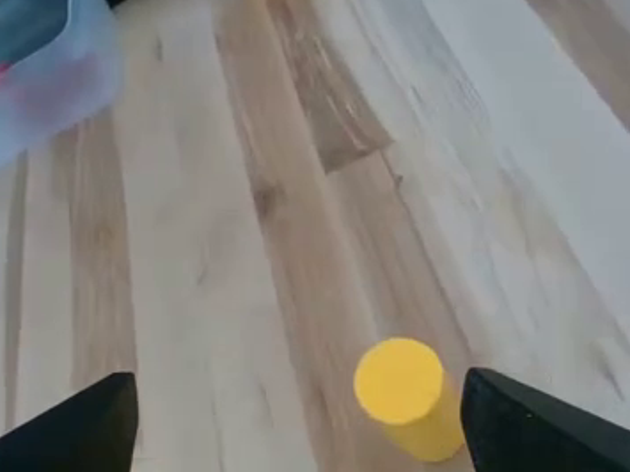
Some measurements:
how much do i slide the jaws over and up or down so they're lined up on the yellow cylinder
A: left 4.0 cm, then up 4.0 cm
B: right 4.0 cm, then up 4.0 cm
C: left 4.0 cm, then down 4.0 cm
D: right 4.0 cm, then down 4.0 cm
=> D
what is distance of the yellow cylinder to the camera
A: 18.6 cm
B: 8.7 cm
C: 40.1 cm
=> A
